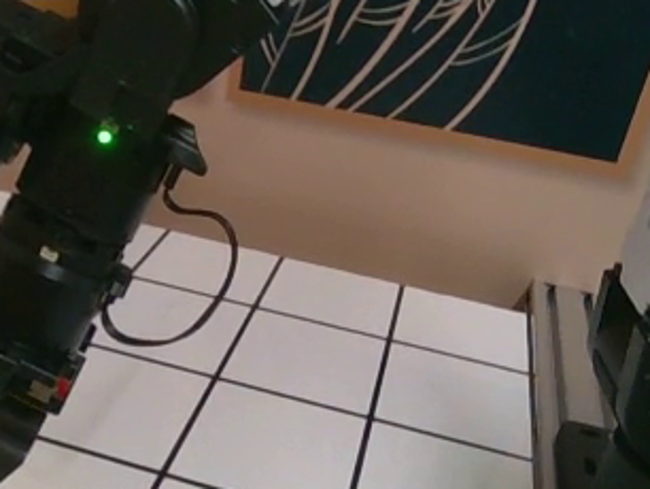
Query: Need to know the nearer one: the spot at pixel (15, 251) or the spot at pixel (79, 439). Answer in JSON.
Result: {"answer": "spot at pixel (15, 251)"}
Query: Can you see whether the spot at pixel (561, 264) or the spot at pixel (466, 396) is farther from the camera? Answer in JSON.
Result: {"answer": "spot at pixel (561, 264)"}
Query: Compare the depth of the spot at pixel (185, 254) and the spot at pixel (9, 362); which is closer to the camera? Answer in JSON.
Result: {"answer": "spot at pixel (9, 362)"}
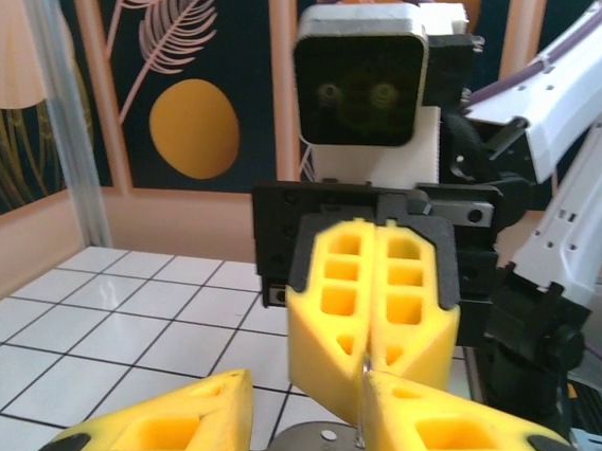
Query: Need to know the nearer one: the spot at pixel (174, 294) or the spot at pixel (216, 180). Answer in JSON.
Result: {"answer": "spot at pixel (174, 294)"}
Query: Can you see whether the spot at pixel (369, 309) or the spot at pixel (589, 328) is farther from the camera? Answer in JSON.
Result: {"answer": "spot at pixel (589, 328)"}
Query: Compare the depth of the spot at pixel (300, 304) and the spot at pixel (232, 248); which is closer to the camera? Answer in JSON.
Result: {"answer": "spot at pixel (300, 304)"}
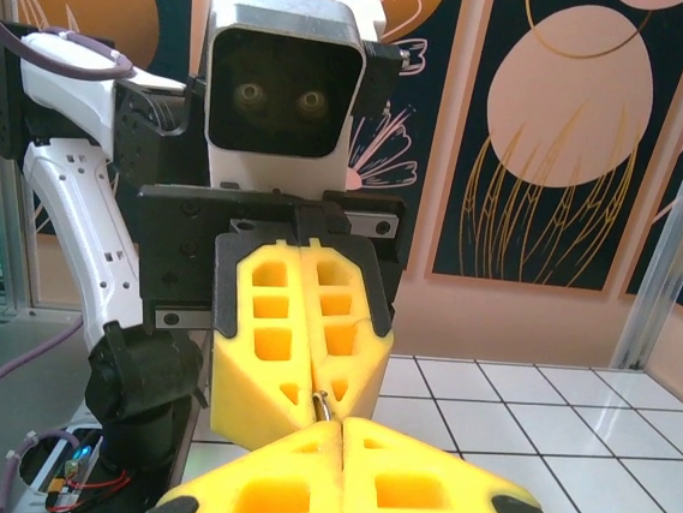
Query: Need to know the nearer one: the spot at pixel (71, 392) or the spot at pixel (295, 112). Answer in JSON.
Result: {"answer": "spot at pixel (295, 112)"}
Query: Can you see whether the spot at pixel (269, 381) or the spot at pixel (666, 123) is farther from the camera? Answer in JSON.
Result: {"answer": "spot at pixel (666, 123)"}
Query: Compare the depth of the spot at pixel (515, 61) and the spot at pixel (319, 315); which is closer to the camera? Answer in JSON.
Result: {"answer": "spot at pixel (319, 315)"}
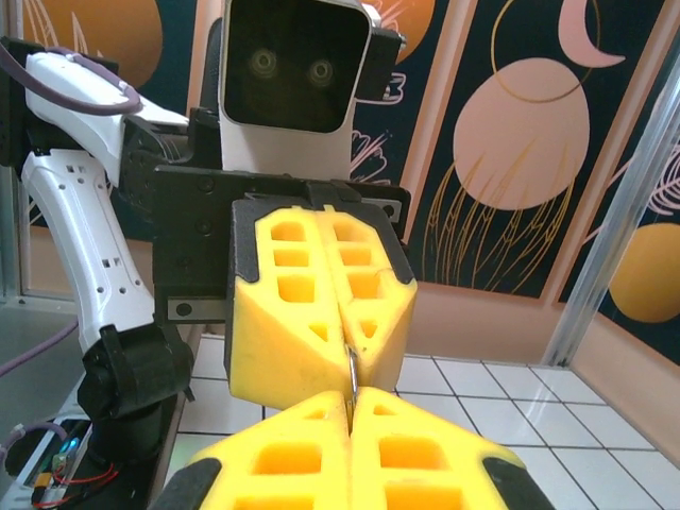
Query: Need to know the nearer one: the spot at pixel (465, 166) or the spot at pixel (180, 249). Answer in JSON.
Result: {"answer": "spot at pixel (180, 249)"}
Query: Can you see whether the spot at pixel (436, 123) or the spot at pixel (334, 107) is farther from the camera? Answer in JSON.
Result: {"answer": "spot at pixel (436, 123)"}
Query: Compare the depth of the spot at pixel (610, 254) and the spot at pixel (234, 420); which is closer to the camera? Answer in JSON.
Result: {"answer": "spot at pixel (234, 420)"}
